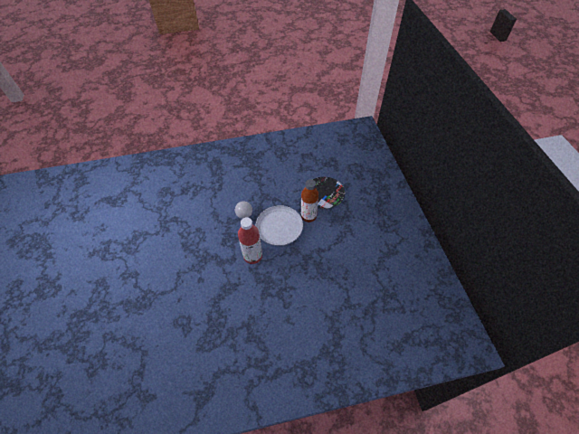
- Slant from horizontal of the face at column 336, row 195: 2°
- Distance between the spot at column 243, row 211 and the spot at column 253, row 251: 17 cm
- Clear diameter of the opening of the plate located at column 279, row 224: 15 cm
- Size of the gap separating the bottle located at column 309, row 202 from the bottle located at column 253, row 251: 17 cm
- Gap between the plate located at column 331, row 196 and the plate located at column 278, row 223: 6 cm
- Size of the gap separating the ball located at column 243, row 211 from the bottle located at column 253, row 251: 10 cm
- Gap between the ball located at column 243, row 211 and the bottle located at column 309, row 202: 16 cm
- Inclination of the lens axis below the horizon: 55°
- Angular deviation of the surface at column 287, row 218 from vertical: 89°
